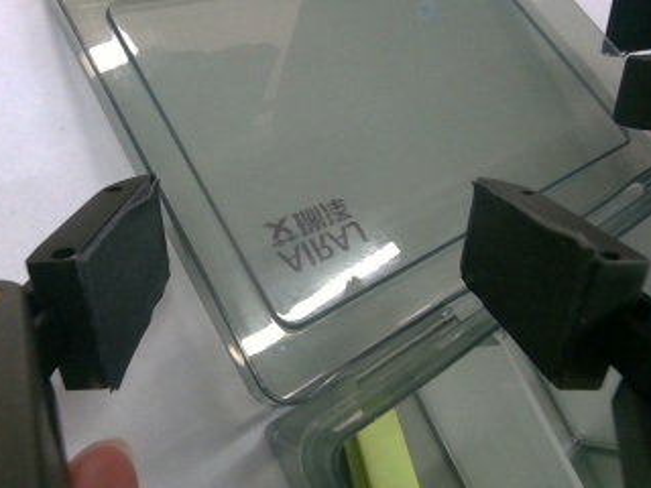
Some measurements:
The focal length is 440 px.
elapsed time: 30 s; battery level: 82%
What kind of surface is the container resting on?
A plain white surface
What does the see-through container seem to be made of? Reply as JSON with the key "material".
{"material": "clear plastic"}
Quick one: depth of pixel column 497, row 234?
Around 9.4 cm
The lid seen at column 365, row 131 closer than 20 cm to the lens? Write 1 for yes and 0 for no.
1
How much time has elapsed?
The elapsed time is 30 s.
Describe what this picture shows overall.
A clear, grey-tinted container with its flat lid open lies on a white surface, seen between two dark gripper jaws. The lid has dark lettering that appears flipped, and something yellow-green is visible in the container below it. A fingertip shows at the bottom left edge.
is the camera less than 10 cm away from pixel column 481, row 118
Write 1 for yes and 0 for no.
0
